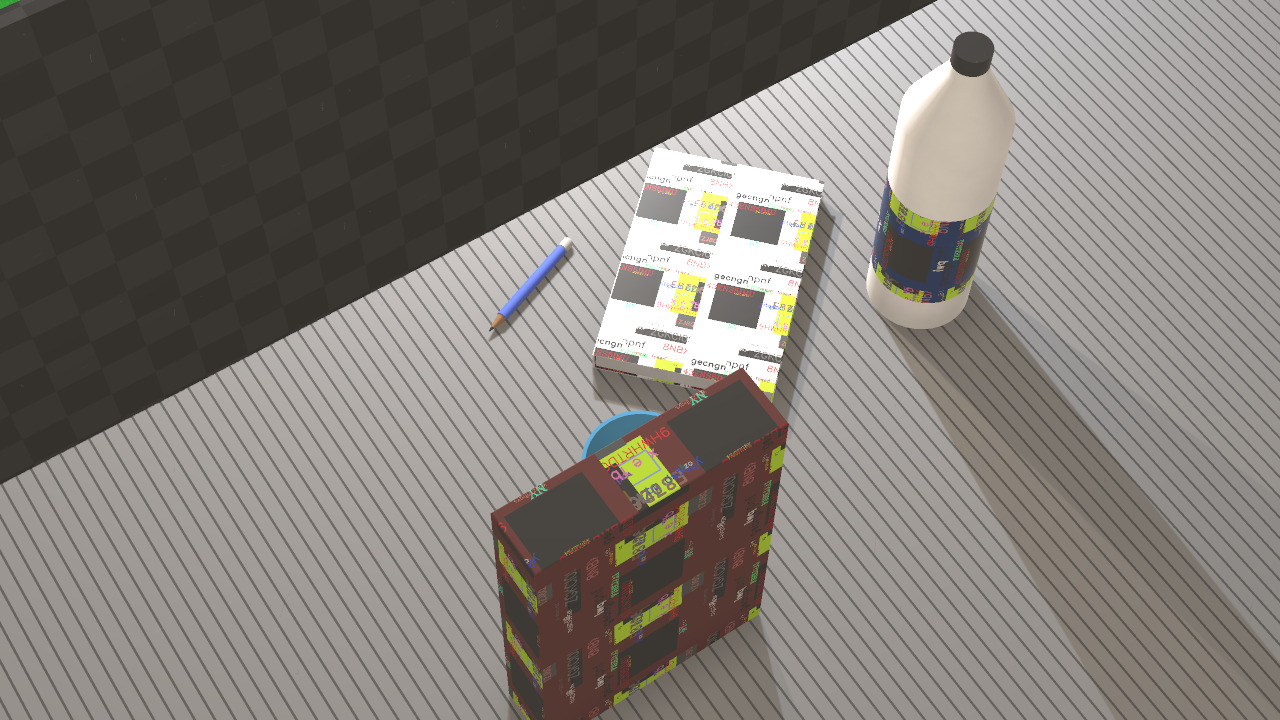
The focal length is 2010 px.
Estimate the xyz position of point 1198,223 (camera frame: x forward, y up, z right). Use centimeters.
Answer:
(177.1, 12.0, 49.1)

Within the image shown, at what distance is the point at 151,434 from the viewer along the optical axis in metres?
1.642

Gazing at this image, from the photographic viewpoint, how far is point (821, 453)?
1.642 meters

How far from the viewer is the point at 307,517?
1604mm

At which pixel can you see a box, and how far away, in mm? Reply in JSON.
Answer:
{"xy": [639, 552], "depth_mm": 1327}

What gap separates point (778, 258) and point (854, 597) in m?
0.312

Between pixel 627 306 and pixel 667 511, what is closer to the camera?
pixel 667 511

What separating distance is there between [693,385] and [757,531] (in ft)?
0.873

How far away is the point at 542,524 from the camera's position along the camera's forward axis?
50.10 inches

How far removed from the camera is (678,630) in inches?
58.42

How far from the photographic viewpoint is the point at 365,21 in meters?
1.930

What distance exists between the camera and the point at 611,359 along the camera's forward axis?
166.8 cm

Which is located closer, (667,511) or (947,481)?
(667,511)

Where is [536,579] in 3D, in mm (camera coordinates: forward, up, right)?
(1260, -137, -65)

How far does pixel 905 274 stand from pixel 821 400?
0.125 m

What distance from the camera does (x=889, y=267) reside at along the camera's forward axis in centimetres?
165.8

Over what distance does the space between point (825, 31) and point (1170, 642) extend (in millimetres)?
1084

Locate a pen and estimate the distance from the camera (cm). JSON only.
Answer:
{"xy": [532, 282], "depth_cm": 171.6}

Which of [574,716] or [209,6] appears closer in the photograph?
[574,716]
